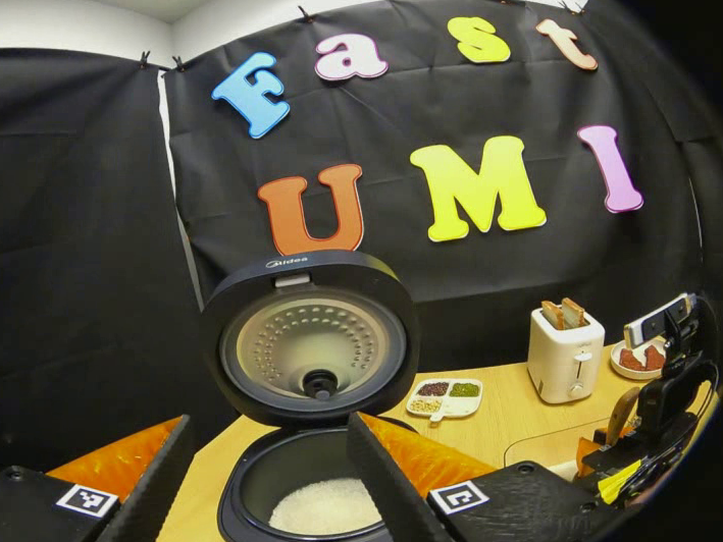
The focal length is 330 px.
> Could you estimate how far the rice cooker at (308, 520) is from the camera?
27 centimeters
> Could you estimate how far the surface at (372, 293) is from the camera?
27 centimeters
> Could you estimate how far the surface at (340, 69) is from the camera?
82 centimeters
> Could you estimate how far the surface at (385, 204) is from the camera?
84 centimeters
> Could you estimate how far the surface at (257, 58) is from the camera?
84 centimeters
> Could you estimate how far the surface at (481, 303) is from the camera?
79 centimeters
